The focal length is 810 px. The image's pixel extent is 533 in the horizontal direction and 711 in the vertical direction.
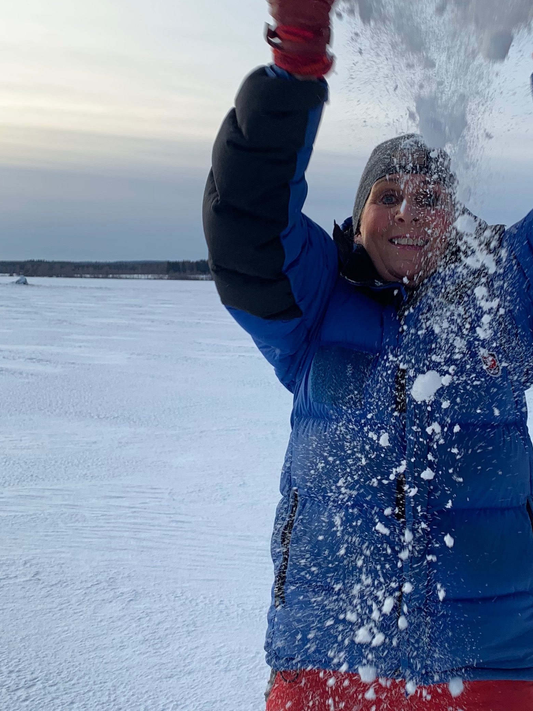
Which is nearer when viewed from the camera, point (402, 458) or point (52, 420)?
point (402, 458)

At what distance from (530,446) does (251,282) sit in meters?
0.67

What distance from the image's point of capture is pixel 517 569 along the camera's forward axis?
1.61m

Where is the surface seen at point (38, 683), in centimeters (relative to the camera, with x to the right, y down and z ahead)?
(-80, 114, 301)

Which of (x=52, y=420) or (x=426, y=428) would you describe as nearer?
(x=426, y=428)

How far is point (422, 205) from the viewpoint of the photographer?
170cm

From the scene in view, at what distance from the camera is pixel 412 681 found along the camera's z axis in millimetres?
1591

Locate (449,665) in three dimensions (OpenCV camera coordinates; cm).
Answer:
(34, 57, 157)

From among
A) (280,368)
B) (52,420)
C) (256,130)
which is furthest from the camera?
(52,420)

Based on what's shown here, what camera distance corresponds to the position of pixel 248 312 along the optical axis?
5.33 ft

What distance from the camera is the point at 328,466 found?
1.62 metres

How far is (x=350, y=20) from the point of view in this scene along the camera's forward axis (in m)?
1.77

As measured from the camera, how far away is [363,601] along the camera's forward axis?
1574 mm

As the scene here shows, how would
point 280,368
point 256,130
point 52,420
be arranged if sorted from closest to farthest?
1. point 256,130
2. point 280,368
3. point 52,420

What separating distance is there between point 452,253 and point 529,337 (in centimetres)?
24

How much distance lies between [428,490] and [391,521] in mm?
94

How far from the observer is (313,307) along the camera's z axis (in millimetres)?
1699

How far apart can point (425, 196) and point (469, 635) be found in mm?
877

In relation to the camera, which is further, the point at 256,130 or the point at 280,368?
the point at 280,368

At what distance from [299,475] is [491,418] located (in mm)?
397

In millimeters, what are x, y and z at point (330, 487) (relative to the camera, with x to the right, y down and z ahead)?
(127, 252, 1618)

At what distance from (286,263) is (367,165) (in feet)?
1.65

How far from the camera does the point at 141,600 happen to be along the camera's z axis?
3.72 m
